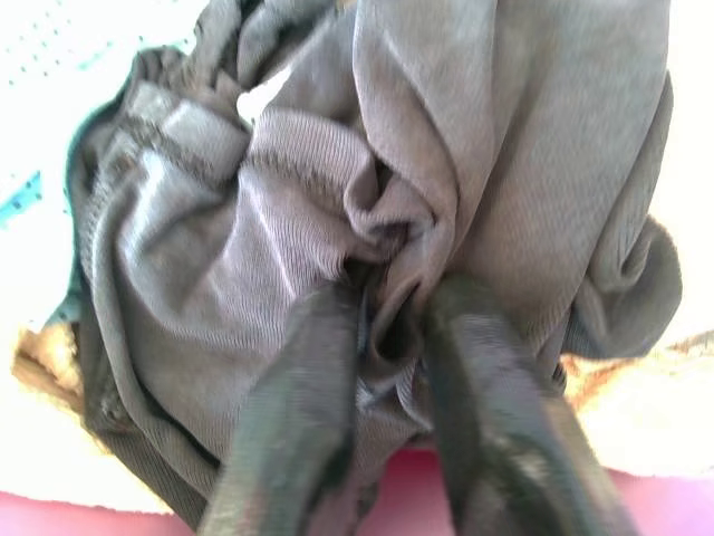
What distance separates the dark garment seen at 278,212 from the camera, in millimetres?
Roughly 95 millimetres
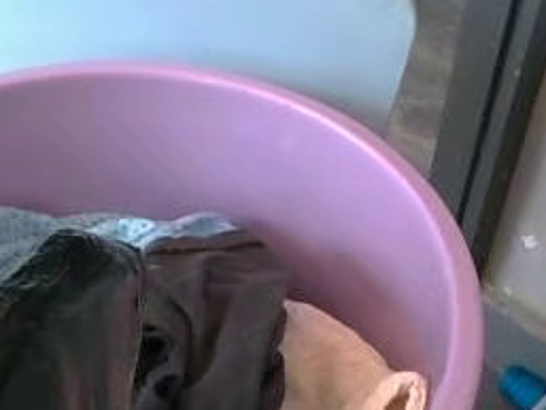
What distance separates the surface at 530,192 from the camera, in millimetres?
Roughly 920 millimetres
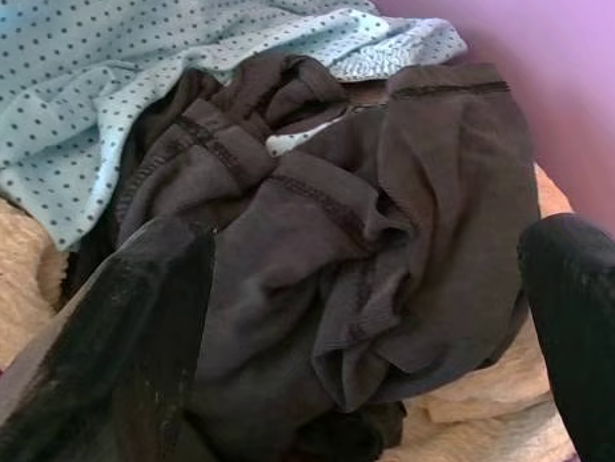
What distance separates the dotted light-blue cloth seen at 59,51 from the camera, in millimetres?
Roughly 206 millimetres
